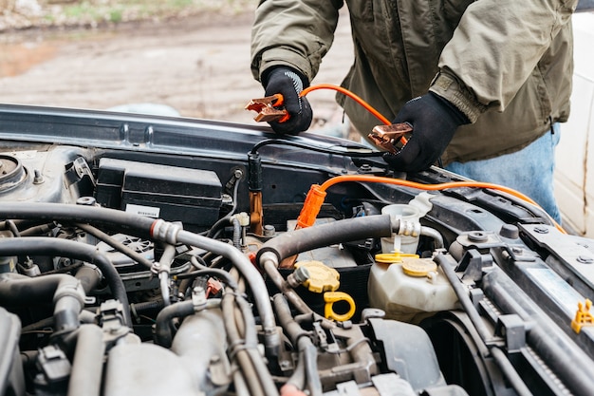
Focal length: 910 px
Prompt: Quick check: how far is the blue jeans at (521,171) from point (236,312)?
(A) 0.10 metres (B) 0.20 metres (C) 0.85 metres (D) 0.41 metres
Response: (C)

Prompt: Who's closer to the camera, point (236,312) or the black glove at (425,132)?
(A) the black glove at (425,132) (B) point (236,312)
Response: (B)

Prompt: Please give distance of the plastic coolant tank at (410,289) from the black glove at (425,132).
(A) 0.07 metres (B) 0.15 metres (C) 0.32 metres
Response: (C)

Prompt: what depth is the blue jeans at (521,171) at
(A) 3.60 metres (B) 2.51 metres (C) 1.23 metres (D) 1.76 metres
Response: (D)

Prompt: Tell me the distance from the camera to point (499,294).
(A) 1.17 metres (B) 1.83 metres (C) 2.89 metres
Response: (A)

